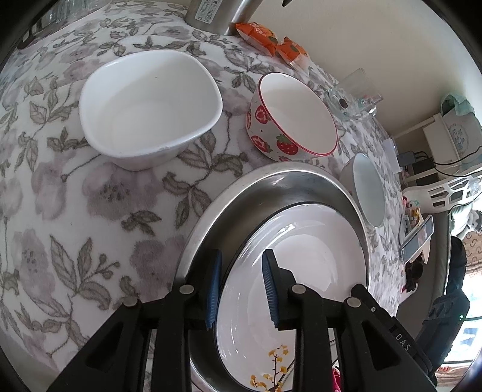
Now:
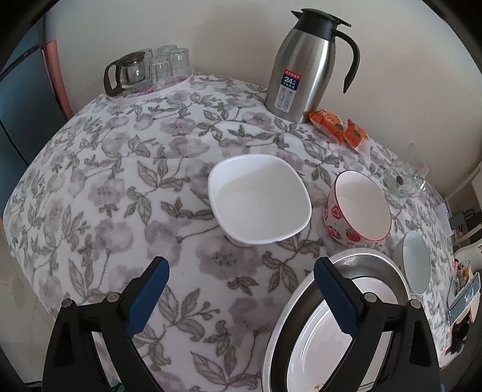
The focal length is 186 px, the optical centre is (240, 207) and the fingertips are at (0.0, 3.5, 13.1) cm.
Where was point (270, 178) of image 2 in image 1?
[171, 77]
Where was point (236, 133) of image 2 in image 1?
[142, 46]
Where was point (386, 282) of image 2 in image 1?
[337, 209]
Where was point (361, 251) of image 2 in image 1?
[299, 166]
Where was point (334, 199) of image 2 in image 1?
[258, 99]
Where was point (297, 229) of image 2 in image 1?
[201, 129]
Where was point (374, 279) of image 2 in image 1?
[320, 205]
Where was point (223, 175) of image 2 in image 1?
[106, 83]
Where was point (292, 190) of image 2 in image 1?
[199, 86]
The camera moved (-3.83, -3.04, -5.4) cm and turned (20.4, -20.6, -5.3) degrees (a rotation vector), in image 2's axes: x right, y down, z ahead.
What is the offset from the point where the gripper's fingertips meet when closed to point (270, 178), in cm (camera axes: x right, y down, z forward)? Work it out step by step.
In image 1: (171, 77)
Lens distortion: too large to triangulate
Estimated depth ≈ 23.9 cm
Right of the camera ≈ 3.9 cm
Down from the camera ≈ -3.9 cm
From the fingertips = (right, down, depth) - fingertips = (3.9, -3.9, 23.9) - (0.0, 3.5, 13.1) = (3.9, -7.4, 10.8) cm
Between the fingers? no
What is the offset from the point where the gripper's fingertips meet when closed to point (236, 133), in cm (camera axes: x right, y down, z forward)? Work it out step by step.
In image 1: (142, 46)
Lens distortion: too large to triangulate
Estimated depth ≈ 32.7 cm
Right of the camera ≈ -0.7 cm
Down from the camera ≈ -13.8 cm
From the fingertips = (right, down, depth) - fingertips = (-0.7, -13.8, 32.7) - (0.0, 3.5, 13.1) = (-0.7, -17.3, 19.6) cm
Between the fingers? no
